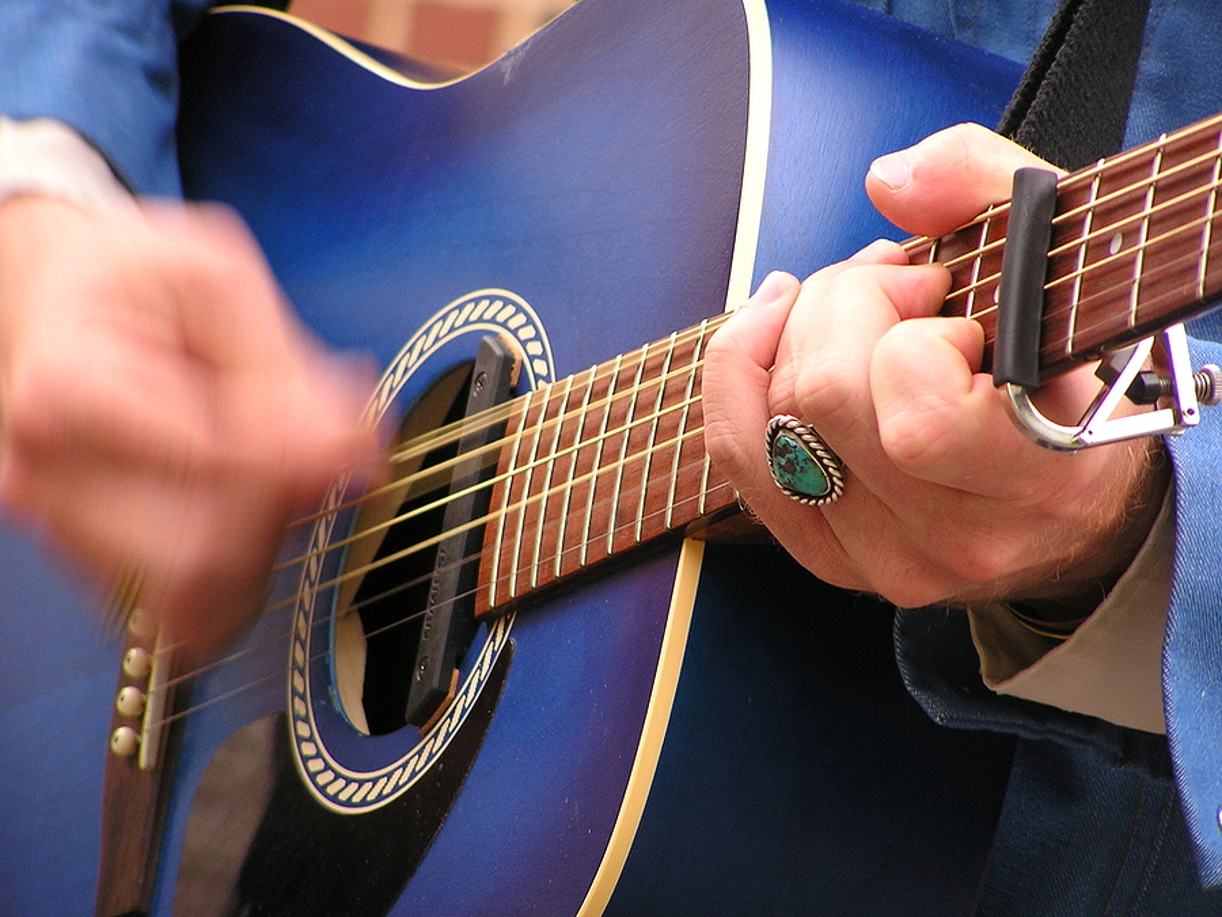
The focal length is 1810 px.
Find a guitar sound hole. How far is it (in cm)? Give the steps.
Position in the image: (397, 579)
Edge pixels: (359, 728), (456, 367)
Apparent size = √((456 − 359)² + (728 − 367)²) = 374 px
Actual size ≈ 10.6 cm
Distance from the camera = focal length × actual size ÷ apparent size = 1810 × 10.6 ÷ 374 = 51.3 cm
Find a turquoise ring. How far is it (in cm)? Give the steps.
Position in the image: (804, 462)
Edge pixels: (773, 417), (832, 501)
Apparent size = √((832 − 773)² + (501 − 417)²) = 103 px
Actual size ≈ 2.1 cm
Distance from the camera = focal length × actual size ÷ apparent size = 1810 × 2.1 ÷ 103 = 36.9 cm
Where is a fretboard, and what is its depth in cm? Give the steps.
Position in the image: (599, 469)
Edge pixels: (477, 613), (718, 319)
Apparent size = √((718 − 477)² + (613 − 319)²) = 380 px
Actual size ≈ 9.3 cm
Distance from the camera = focal length × actual size ÷ apparent size = 1810 × 9.3 ÷ 380 = 44.3 cm
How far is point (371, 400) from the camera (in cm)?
53.2
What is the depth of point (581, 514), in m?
0.445
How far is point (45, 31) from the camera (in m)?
0.592
